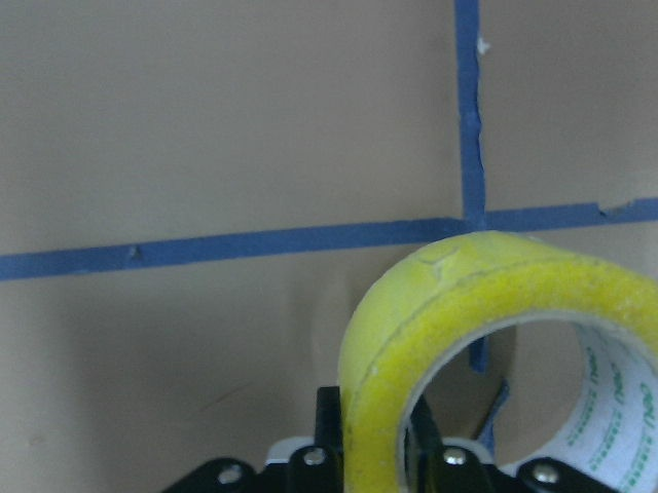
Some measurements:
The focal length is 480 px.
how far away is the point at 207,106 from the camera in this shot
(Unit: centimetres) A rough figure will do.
18 centimetres.
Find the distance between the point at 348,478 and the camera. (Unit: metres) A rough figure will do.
0.13 metres.
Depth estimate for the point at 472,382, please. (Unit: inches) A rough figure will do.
8 inches.
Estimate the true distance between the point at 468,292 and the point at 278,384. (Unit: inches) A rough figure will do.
4 inches.
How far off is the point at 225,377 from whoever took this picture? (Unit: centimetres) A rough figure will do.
19 centimetres.
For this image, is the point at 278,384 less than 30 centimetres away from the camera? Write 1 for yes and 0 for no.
1
